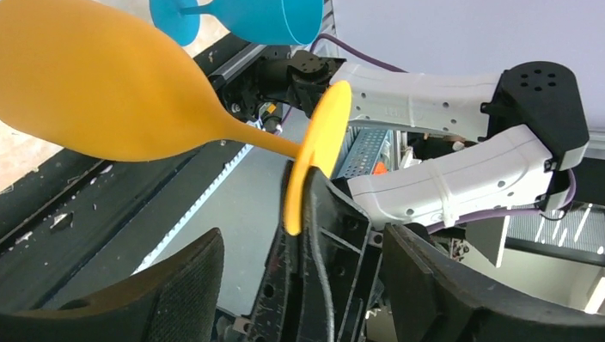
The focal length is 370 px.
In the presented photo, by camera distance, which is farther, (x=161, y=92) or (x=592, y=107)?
(x=592, y=107)

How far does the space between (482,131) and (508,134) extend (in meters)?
0.066

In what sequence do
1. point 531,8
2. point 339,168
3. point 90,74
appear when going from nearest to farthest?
point 90,74 < point 531,8 < point 339,168

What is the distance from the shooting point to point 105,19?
0.174 meters

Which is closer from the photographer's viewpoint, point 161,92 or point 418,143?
point 161,92

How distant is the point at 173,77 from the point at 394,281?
13.3cm

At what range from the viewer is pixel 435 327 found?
0.288 ft

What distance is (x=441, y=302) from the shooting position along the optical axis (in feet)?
0.274

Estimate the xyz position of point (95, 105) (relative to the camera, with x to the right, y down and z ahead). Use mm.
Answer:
(-95, -30, 172)

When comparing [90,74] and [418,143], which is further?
[418,143]

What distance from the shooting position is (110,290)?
82 millimetres

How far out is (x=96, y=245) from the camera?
1.225ft

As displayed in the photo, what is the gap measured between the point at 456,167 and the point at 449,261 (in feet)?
0.848

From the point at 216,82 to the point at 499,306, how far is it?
0.483m

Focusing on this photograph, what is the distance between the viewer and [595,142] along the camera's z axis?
0.737 m

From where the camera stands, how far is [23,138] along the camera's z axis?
0.307 metres

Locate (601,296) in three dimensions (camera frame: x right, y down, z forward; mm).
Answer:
(3160, 1327, 3782)

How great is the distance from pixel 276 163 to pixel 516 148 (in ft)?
1.373

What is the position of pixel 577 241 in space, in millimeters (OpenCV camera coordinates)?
(3066, 788, 4021)

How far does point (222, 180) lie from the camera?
542 millimetres

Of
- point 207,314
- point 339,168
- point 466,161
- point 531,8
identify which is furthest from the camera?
point 339,168

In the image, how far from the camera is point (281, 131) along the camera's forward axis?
2.184 feet

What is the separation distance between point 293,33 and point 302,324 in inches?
11.22
